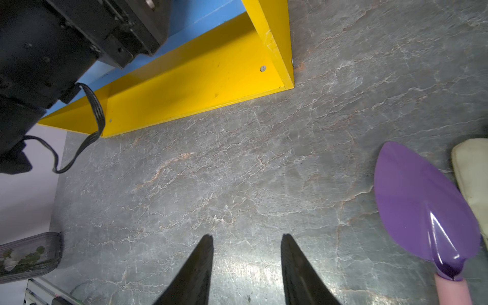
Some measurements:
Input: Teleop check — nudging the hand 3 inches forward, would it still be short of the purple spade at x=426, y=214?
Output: No
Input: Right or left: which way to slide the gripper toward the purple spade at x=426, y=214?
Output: Right
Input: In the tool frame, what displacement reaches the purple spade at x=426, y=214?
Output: Right 6.2 inches, then down 1.1 inches, then forward 1.9 inches
